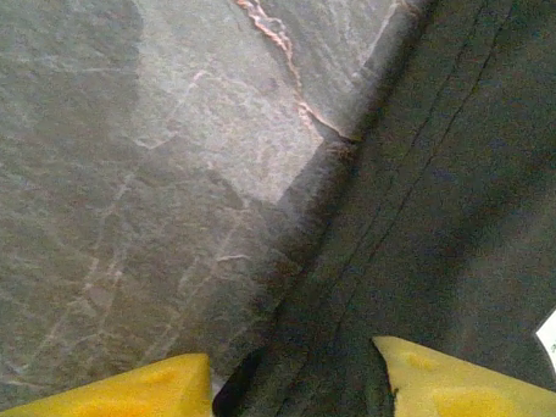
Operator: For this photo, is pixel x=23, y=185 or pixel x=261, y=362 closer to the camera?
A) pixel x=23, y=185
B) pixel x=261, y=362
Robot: A
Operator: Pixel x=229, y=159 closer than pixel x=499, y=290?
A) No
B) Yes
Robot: B
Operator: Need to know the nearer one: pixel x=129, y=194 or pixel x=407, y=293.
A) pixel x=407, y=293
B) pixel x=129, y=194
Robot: B
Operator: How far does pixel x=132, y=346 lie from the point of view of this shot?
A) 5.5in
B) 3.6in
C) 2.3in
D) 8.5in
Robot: B
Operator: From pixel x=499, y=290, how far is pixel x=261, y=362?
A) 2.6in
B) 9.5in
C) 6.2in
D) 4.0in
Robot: A
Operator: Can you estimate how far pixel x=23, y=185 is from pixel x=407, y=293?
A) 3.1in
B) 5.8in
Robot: A
